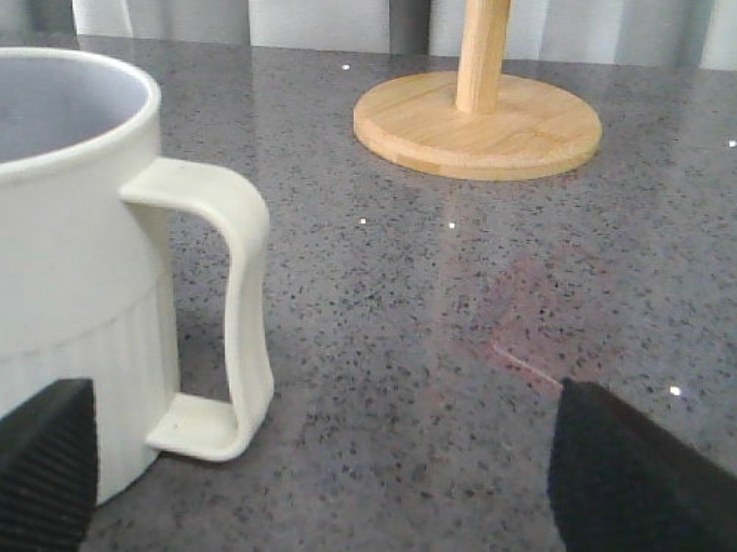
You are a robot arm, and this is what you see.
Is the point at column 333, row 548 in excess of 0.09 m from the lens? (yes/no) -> Yes.
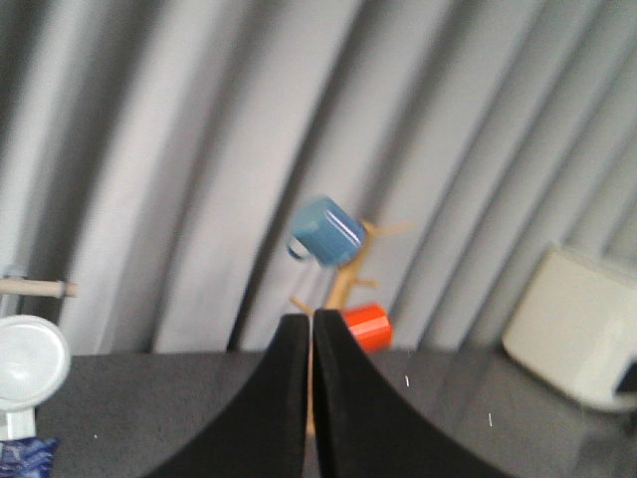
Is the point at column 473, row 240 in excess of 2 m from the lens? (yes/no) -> No.
